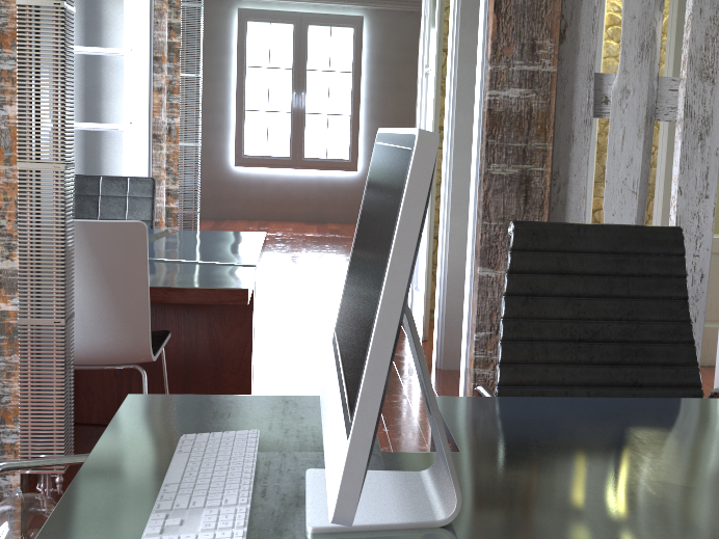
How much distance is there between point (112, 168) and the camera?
5.81 meters

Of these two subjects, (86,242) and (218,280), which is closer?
(86,242)

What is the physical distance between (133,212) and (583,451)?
3.86m

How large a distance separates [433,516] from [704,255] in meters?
1.61

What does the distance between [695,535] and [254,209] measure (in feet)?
36.6

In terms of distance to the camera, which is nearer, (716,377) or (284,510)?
(284,510)

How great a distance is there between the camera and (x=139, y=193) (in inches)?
194

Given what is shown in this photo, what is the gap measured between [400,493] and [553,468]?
261 mm

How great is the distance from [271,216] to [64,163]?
9693mm

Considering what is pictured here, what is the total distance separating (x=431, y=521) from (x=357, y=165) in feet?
36.0

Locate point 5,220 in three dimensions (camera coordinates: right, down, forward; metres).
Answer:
(-0.89, -0.12, 2.39)

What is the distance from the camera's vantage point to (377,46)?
1186 centimetres

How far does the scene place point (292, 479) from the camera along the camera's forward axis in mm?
1279

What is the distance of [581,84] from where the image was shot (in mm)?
2374

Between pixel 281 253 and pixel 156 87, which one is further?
pixel 281 253

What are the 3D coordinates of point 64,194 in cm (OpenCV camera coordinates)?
(-74, -19, 237)

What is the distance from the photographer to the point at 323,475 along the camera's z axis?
4.19 feet

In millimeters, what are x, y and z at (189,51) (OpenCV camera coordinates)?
(-972, -1255, 5339)

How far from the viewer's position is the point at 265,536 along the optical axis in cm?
110

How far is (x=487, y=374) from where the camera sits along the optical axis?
7.98 ft

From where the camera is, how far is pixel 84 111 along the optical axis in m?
5.74

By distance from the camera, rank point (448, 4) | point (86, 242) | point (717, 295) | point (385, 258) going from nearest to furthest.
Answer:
point (385, 258) < point (86, 242) < point (717, 295) < point (448, 4)

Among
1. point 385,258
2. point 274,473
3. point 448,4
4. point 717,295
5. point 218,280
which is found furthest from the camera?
point 448,4
